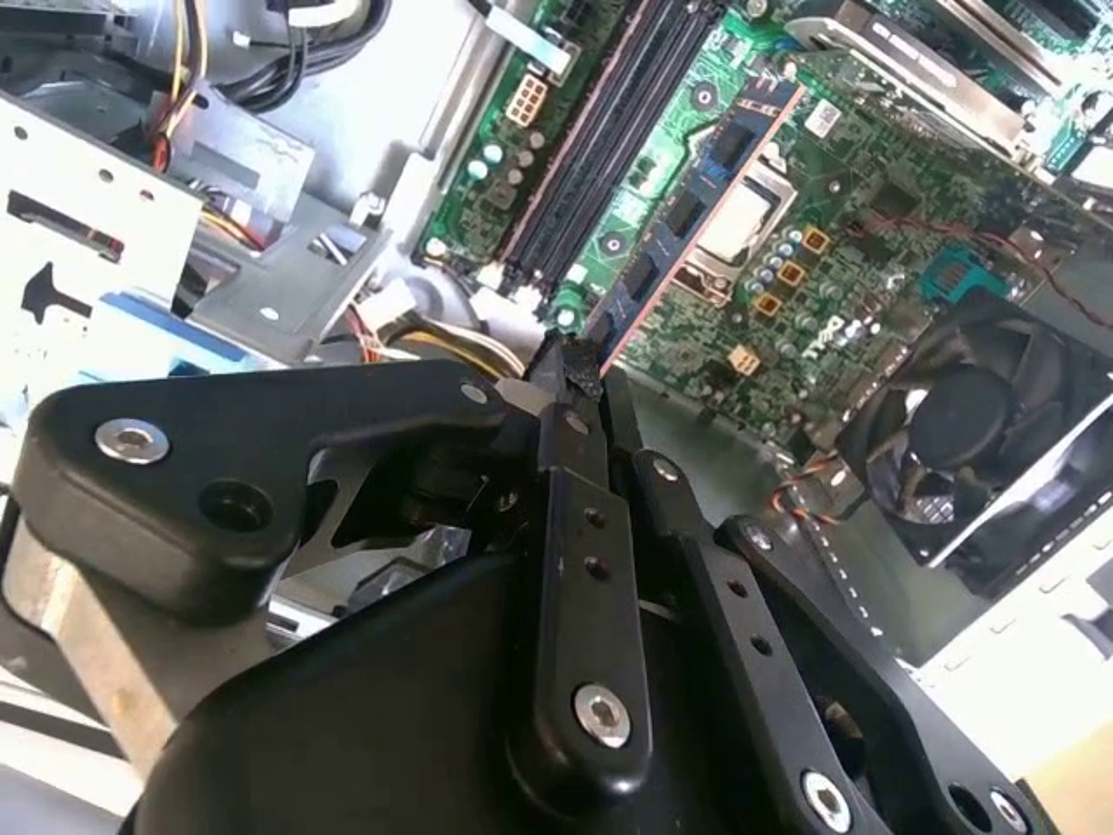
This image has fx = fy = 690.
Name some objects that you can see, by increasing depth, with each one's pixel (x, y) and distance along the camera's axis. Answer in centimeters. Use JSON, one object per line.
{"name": "metal drive bracket", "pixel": [809, 787], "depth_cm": 6.4}
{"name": "metal drive bracket", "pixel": [79, 218], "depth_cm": 17.9}
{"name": "metal drive bracket", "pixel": [279, 303], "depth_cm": 22.8}
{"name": "black cooling fan", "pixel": [993, 435], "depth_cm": 25.2}
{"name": "metal drive bracket", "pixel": [223, 145], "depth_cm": 26.7}
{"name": "black cable bundle", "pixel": [275, 82], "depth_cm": 29.0}
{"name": "black RAM slot", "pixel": [607, 138], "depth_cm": 30.2}
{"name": "green computer motherboard", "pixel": [861, 218], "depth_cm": 32.9}

